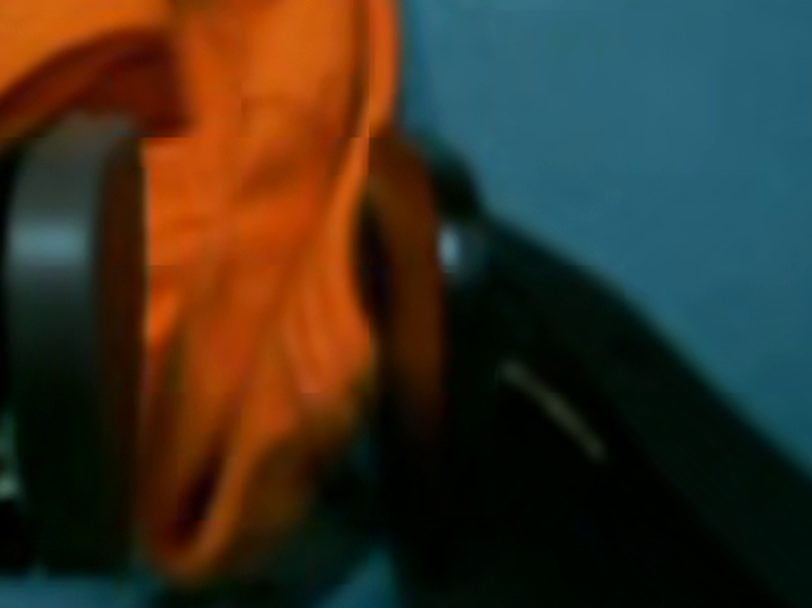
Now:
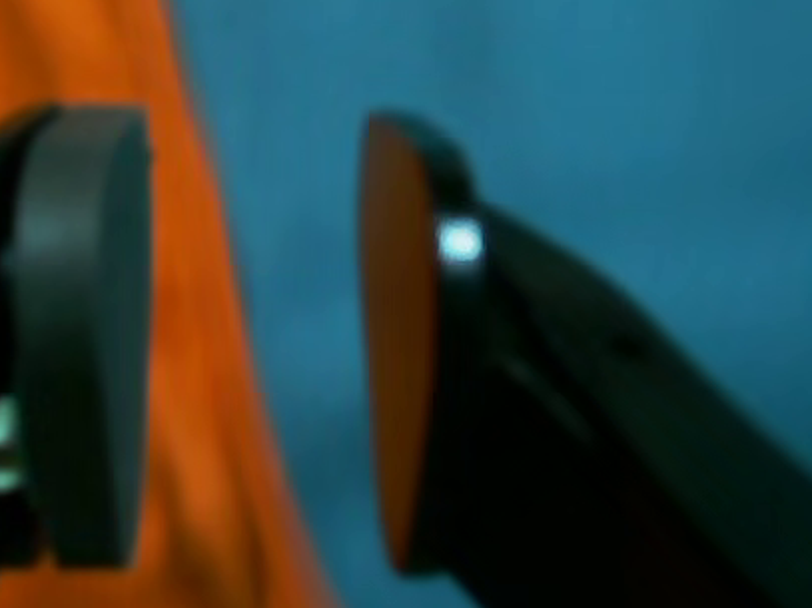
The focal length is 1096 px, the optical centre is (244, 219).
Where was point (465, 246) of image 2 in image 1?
on the gripper
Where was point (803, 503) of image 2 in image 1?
on the gripper
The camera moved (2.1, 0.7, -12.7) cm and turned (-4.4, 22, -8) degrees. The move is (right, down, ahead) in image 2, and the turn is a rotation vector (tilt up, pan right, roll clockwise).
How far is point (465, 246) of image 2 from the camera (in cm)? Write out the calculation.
In image 1: it moves with the camera, so can't triangulate
Estimated depth ≈ 8.5 cm
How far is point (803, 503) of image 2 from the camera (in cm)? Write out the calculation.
In image 1: it moves with the camera, so can't triangulate
Estimated depth ≈ 6.3 cm
